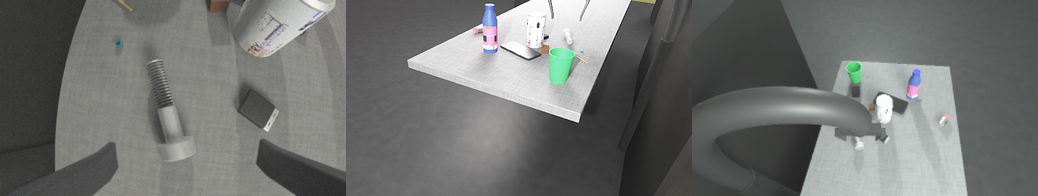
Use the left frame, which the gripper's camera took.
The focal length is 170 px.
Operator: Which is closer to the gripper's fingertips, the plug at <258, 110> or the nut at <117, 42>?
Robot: The plug
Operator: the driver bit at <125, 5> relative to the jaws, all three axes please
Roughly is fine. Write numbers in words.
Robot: Left by eighty millimetres, up by one hundred sixty millimetres, forward by one hundred twelve millimetres
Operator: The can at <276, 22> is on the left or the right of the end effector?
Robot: Right
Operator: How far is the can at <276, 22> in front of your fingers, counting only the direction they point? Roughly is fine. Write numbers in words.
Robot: Twelve millimetres
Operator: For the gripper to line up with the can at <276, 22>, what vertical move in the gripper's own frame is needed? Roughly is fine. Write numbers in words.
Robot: Up by one hundred four millimetres
